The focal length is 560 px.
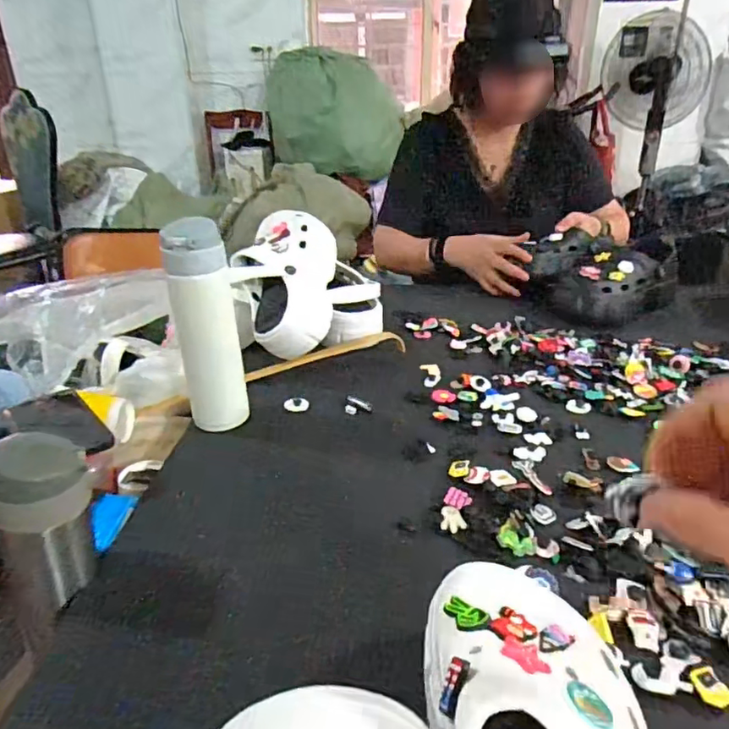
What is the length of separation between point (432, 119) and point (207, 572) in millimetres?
979

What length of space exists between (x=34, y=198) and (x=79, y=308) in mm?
1952

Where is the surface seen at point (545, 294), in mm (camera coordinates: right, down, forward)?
(315, -122, 968)

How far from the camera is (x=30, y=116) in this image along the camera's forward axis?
2.21 metres

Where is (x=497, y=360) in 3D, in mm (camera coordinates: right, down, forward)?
(186, -5, 775)

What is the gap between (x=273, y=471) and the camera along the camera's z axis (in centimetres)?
61.3

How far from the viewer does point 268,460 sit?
0.62 meters

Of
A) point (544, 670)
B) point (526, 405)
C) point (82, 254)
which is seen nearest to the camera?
point (544, 670)

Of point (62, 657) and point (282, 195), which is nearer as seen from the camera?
point (62, 657)

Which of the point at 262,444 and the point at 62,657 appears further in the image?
the point at 262,444

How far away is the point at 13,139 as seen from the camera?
222.8 cm

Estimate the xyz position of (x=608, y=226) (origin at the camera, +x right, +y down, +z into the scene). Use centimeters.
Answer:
(47.5, -26.9, 108.1)

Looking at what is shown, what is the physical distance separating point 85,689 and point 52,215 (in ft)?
7.82

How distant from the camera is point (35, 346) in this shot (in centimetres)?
73.8

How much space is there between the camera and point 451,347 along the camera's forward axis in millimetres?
813

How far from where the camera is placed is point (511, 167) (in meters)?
1.16

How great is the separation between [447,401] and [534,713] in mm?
443

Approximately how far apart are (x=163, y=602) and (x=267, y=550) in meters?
0.11

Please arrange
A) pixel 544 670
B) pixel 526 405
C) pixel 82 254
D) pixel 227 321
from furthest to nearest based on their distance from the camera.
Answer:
pixel 82 254 → pixel 526 405 → pixel 227 321 → pixel 544 670

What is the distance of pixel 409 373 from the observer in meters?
0.74

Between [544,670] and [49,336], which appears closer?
[544,670]

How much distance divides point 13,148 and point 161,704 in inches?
97.01

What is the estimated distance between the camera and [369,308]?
0.80 meters
